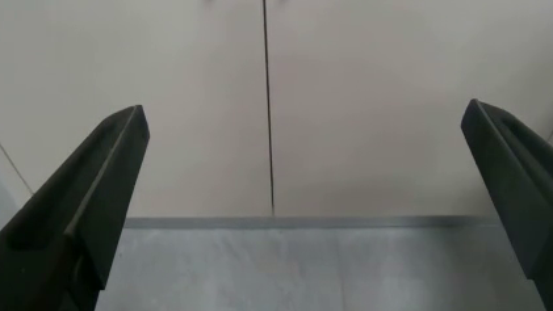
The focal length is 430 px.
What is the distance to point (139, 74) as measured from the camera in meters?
0.506

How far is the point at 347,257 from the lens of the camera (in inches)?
29.51

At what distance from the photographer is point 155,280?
0.728 m

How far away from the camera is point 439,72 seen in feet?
1.617

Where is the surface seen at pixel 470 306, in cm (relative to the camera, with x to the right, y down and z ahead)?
(31.5, 24.5, 70.1)

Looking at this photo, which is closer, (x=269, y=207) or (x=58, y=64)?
(x=58, y=64)

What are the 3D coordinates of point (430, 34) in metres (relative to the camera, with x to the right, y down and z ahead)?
(0.165, -0.130, 0.455)

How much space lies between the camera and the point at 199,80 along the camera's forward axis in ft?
1.667

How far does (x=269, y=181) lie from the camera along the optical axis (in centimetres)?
64.8

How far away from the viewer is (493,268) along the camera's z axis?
2.436 feet

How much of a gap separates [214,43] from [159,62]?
72mm

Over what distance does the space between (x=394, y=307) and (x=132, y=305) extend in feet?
1.401

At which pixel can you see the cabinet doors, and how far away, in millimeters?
(422, 51), 471 millimeters

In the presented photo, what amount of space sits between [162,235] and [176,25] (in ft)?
1.443

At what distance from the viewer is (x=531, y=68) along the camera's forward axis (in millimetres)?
493

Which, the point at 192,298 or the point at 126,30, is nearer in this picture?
the point at 126,30

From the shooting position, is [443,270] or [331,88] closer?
[331,88]

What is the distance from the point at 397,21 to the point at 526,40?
14.9 centimetres
